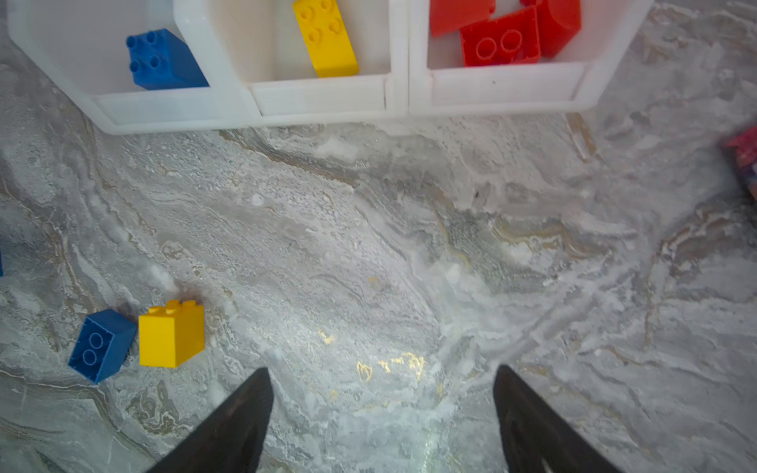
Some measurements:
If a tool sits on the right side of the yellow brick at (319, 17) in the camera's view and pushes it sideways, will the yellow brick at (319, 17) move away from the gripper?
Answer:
yes
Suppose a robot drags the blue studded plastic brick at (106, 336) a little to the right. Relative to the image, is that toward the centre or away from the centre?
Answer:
toward the centre
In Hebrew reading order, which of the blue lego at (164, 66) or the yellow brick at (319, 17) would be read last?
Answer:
the blue lego
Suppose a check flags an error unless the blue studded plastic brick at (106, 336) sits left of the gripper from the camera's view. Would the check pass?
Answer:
yes
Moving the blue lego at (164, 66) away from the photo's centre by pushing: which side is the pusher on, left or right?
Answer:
right
